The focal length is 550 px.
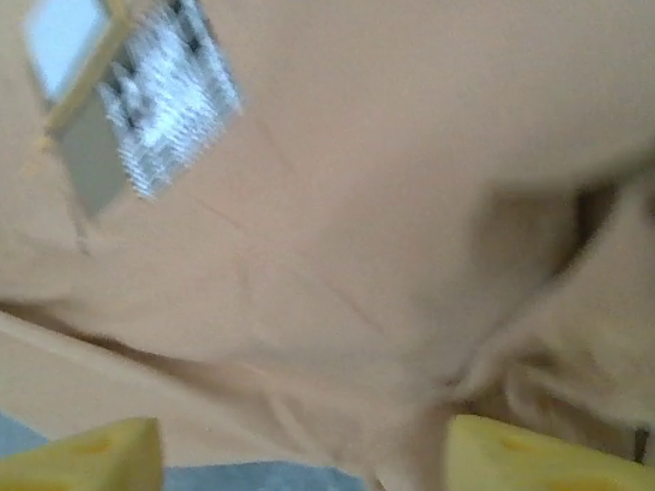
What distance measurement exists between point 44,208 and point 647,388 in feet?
0.94

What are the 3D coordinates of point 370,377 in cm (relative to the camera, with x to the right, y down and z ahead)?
(1.3, 4.1, 17.2)

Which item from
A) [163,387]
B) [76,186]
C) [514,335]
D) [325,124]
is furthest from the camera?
[76,186]

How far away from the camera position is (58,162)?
276mm

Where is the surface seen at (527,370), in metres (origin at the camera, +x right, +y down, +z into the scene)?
(0.049, 0.031, 0.138)

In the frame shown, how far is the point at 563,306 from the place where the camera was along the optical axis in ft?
0.42

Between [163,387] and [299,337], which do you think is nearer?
[299,337]

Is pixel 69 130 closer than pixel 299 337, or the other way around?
pixel 299 337

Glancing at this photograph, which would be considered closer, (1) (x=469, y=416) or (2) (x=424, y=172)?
(1) (x=469, y=416)

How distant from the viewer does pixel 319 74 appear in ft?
0.55

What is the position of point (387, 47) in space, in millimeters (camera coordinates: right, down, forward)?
(16, -54, 151)

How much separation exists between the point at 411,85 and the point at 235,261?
9.3cm

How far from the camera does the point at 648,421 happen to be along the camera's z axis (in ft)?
0.39

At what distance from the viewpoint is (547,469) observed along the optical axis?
7.3 centimetres

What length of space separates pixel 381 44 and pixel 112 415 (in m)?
0.22

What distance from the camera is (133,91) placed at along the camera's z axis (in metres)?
0.23

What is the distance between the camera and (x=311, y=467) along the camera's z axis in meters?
0.20

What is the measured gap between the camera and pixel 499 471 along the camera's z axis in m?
0.07

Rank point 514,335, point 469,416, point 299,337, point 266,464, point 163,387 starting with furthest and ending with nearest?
1. point 163,387
2. point 266,464
3. point 299,337
4. point 514,335
5. point 469,416

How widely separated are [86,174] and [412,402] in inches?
7.47

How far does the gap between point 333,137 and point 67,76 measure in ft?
0.54

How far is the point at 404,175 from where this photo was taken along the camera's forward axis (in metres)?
0.15

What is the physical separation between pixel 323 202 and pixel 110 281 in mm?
140
